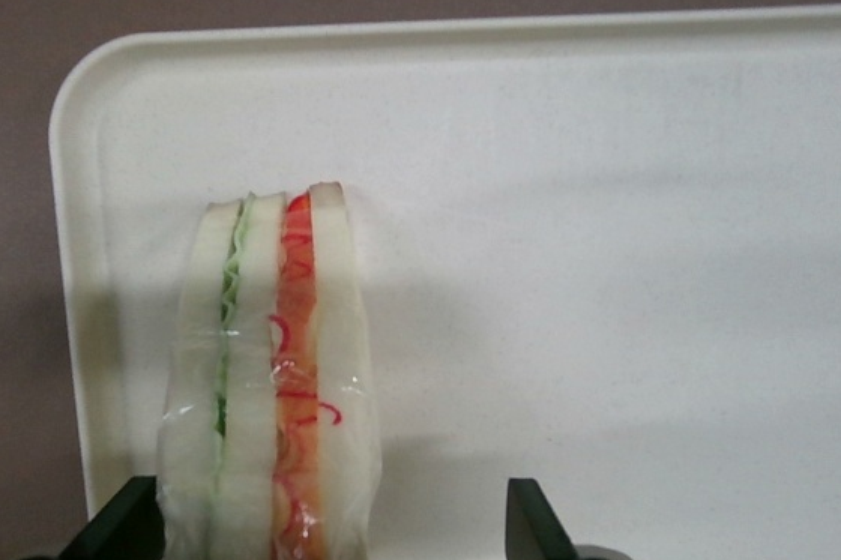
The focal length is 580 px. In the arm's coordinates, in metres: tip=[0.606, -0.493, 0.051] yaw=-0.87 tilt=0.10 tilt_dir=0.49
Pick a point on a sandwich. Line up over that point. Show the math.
Sandwich: pixel (272, 427)
Spot straight below the gripper: (339, 485)
Error right in the picture ≈ -0.014 m
Error up in the picture ≈ 0.024 m
Picture right, in the arm's axes = (cos(yaw), sin(yaw)) = (cos(-0.87), sin(-0.87)) = (0.645, -0.764)
Picture up, in the arm's axes = (-sin(yaw), cos(yaw)) = (0.764, 0.645)
Move = error right × picture right + error up × picture up = -0.014 × (0.645, -0.764) + 0.024 × (0.764, 0.645) = (0.009, 0.026) m
Target = tip + move = (0.606, -0.493) + (0.009, 0.026) = (0.615, -0.467) m
Length of the move = √(0.009² + 0.026²) = 0.028 m
Already lined up (within 0.02 m)? 0.028 ≥ 0.02, so no
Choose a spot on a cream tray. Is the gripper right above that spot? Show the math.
Cream tray: pixel (574, 230)
Spot straight below the gripper: (339, 485)
Error right in the picture ≈ 0.083 m
Error up in the picture ≈ 0.072 m
Picture right, in the arm's axes = (cos(yaw), sin(yaw)) = (cos(-0.87), sin(-0.87)) = (0.645, -0.764)
Picture up, in the arm's axes = (-sin(yaw), cos(yaw)) = (0.764, 0.645)
Move = error right × picture right + error up × picture up = 0.083 × (0.645, -0.764) + 0.072 × (0.764, 0.645) = (0.109, -0.017) m
Target = tip + move = (0.606, -0.493) + (0.109, -0.017) = (0.715, -0.510) m
Length of the move = √(0.109² + (-0.017)²) = 0.110 m
Lined up (within 0.02 m)? 0.110 ≥ 0.02, so no
